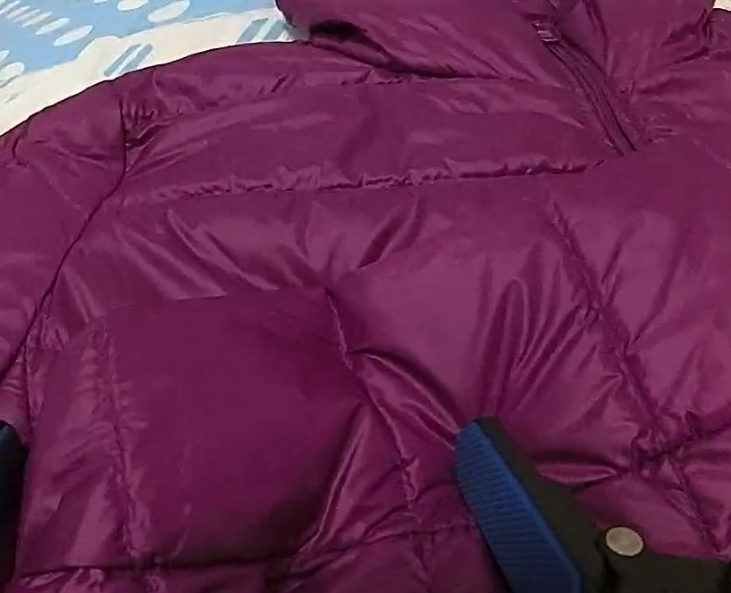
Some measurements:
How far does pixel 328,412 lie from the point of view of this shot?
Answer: 10.9 cm
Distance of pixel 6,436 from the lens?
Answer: 9.1 cm
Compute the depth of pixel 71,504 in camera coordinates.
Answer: 8.4 cm
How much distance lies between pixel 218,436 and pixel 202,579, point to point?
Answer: 2.7 cm
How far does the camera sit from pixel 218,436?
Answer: 9.7 cm
